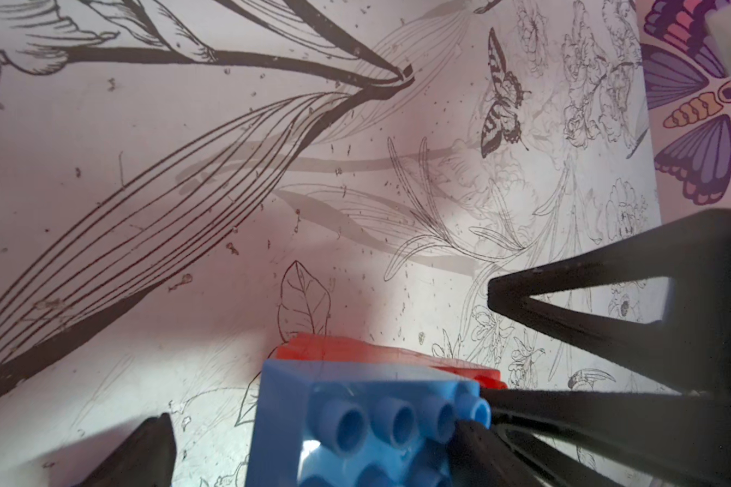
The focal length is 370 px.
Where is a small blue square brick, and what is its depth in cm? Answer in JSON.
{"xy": [354, 426], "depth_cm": 7.7}
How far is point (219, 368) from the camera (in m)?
0.143
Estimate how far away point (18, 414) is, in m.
0.108
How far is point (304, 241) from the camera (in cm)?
16.7
